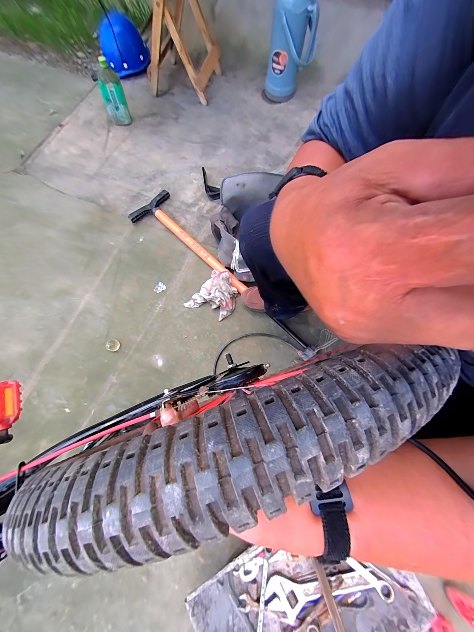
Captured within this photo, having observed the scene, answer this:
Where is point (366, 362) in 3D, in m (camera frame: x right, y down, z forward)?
(0.072, 0.026, 0.118)

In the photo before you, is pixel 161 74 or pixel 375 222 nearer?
pixel 375 222

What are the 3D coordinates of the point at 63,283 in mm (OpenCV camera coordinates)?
(-668, -125, 812)

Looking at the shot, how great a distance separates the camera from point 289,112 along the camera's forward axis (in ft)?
3.580

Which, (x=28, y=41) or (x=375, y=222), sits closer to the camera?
(x=375, y=222)

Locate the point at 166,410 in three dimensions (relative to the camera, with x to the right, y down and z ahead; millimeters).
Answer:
(-83, 112, 250)

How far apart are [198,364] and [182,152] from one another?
1.016 meters

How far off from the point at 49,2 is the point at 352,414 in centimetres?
295.6

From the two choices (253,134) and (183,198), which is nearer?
(183,198)

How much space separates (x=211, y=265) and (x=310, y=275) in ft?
2.592

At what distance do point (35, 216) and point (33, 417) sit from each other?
80.0 cm

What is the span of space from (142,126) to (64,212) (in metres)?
0.607

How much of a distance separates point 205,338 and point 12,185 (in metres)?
1.130

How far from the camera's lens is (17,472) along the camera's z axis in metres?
0.231

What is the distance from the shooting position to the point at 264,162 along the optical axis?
1.005 m

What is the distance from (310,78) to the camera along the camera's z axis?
111.4cm

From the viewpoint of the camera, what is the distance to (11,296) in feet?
2.589

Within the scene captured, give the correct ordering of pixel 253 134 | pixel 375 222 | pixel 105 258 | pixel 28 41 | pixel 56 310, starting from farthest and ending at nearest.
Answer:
pixel 28 41, pixel 253 134, pixel 105 258, pixel 56 310, pixel 375 222

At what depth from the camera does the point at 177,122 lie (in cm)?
108.0

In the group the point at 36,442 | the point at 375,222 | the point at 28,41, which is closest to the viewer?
the point at 375,222

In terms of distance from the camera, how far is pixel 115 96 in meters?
1.010

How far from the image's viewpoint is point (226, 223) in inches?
28.79

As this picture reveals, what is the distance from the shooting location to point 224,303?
2.406ft
